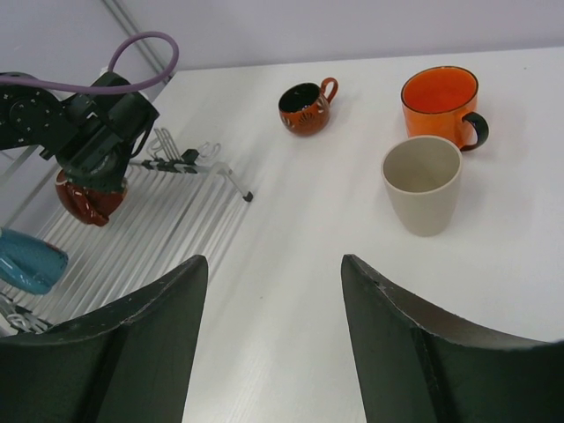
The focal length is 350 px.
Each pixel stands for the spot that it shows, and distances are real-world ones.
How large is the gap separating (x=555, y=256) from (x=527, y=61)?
0.323m

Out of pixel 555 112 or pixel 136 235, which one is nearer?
pixel 555 112

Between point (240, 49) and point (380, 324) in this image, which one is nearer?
point (380, 324)

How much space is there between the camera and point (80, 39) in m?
0.764

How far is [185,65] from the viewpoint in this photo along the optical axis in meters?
0.906

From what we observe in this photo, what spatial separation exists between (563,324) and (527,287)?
42 mm

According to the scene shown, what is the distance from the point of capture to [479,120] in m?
0.386

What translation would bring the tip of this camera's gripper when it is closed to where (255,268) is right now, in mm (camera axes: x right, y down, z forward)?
(-33, 55, 332)

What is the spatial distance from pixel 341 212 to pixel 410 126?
0.476 ft

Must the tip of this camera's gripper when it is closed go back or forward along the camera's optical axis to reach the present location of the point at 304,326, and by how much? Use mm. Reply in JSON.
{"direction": "forward", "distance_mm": 259}

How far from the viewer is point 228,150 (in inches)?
25.64

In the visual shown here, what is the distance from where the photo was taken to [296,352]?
0.396 metres

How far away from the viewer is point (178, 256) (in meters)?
0.547

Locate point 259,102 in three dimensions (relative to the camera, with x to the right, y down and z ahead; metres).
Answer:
(-0.045, -0.227, 0.700)

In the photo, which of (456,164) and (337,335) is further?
(337,335)

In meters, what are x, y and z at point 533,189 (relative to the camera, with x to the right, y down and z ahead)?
(0.292, -0.029, 0.396)

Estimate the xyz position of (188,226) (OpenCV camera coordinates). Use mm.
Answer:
(-156, 19, 574)

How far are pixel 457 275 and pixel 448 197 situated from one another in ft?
0.306

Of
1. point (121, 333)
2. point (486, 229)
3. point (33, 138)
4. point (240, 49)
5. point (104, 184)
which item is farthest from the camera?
point (240, 49)

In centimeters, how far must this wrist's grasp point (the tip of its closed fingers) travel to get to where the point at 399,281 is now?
28.9

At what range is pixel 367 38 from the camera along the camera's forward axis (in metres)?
0.626

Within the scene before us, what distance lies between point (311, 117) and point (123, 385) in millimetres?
524

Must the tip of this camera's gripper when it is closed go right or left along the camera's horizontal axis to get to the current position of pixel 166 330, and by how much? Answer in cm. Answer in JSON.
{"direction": "left", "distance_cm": 2.8}

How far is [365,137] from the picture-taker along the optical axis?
0.539 m

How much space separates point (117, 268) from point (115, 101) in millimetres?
310

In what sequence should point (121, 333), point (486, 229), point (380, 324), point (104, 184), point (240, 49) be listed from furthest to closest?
point (240, 49), point (104, 184), point (486, 229), point (380, 324), point (121, 333)

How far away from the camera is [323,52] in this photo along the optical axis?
27.26 inches
